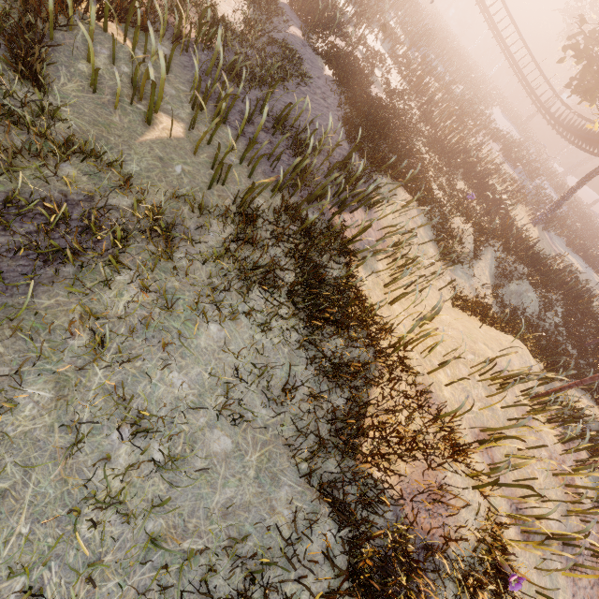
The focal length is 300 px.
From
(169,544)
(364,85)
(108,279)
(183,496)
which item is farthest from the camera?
(364,85)

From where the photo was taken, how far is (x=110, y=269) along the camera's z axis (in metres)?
4.00

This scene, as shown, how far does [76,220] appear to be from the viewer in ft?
13.4

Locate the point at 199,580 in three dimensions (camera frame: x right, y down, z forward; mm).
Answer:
(-1062, 2997, 3191)

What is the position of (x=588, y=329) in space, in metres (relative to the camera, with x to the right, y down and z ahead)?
(16.83, 1.77, 17.45)

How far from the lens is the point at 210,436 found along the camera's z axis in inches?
160

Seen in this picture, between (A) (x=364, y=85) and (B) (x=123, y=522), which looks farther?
(A) (x=364, y=85)

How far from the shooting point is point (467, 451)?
5867 millimetres

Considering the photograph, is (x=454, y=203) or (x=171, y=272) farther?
(x=454, y=203)

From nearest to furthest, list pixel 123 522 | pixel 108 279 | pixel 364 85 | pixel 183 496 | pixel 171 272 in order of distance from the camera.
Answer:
pixel 123 522, pixel 183 496, pixel 108 279, pixel 171 272, pixel 364 85

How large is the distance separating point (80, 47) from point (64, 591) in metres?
8.14

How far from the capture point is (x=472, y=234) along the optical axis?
556 inches

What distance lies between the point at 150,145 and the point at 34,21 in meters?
2.60

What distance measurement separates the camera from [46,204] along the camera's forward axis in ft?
12.2

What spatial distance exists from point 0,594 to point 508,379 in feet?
35.2

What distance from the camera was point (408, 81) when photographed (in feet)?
67.0

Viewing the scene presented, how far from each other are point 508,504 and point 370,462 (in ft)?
12.8

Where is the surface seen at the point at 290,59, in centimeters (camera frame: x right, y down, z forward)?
(-34, -906, 1130)

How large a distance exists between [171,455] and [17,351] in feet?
6.55

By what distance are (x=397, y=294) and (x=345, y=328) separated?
12.0 ft

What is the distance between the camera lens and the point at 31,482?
2760 millimetres

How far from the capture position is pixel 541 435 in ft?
28.3

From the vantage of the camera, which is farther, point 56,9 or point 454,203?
point 454,203
